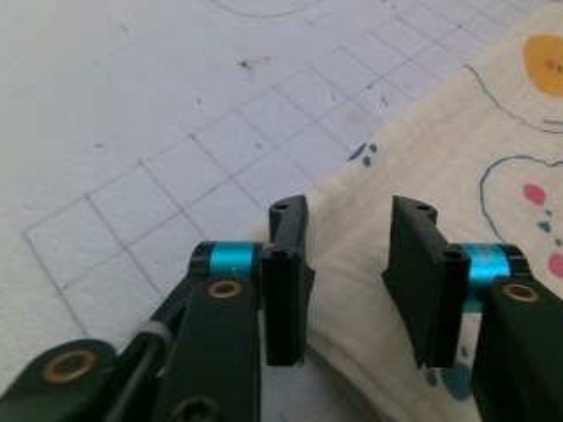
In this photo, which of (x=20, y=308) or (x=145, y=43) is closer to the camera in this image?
(x=20, y=308)

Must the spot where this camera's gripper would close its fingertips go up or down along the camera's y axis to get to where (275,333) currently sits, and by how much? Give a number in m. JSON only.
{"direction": "down", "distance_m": 0.017}

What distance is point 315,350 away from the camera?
8.8 cm

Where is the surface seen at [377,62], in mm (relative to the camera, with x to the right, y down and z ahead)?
(43, -66, 166)

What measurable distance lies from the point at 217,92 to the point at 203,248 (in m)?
0.089

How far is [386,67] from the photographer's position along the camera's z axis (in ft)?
0.538

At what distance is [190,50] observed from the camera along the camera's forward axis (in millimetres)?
165

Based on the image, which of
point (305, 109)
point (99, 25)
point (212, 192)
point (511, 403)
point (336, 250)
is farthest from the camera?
point (99, 25)

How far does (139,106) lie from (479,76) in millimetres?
140

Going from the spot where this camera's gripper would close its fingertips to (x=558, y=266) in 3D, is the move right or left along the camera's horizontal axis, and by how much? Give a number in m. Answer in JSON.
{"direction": "right", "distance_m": 0.071}

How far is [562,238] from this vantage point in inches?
4.84

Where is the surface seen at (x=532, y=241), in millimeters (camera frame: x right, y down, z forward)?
(82, 10, 119)

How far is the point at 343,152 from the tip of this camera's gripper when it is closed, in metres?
0.039

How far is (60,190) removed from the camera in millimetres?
126

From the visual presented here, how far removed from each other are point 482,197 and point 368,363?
71 mm

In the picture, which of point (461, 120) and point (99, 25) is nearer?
point (461, 120)

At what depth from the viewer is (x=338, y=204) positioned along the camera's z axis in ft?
0.347

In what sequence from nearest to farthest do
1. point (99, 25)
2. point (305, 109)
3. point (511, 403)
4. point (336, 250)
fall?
point (511, 403)
point (336, 250)
point (305, 109)
point (99, 25)

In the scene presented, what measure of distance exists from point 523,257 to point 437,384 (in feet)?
0.110

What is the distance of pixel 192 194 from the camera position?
0.127 m

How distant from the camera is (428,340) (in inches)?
2.80

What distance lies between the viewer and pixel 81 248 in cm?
11.6

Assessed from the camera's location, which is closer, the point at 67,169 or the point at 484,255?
the point at 484,255

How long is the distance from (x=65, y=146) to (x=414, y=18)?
0.166 m

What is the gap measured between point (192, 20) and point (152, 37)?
2.1 cm

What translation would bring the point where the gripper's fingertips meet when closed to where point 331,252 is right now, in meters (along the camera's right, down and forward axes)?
(-0.006, 0.004, -0.012)

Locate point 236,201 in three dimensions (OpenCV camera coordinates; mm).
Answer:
(-14, -3, 126)
